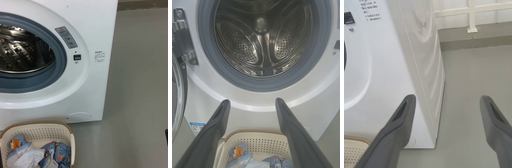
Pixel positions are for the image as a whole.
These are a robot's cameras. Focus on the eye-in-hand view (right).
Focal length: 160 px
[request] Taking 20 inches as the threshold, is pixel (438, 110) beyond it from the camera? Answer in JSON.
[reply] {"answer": true}
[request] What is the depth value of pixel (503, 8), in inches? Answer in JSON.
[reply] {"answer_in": 37.0}
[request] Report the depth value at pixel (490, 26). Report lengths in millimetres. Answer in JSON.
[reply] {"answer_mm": 1115}
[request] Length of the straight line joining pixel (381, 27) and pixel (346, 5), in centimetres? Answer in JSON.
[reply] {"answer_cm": 7.9}
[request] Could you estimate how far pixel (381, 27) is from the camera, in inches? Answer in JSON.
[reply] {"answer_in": 11.9}
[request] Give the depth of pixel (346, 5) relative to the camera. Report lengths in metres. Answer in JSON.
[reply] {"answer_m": 0.305}
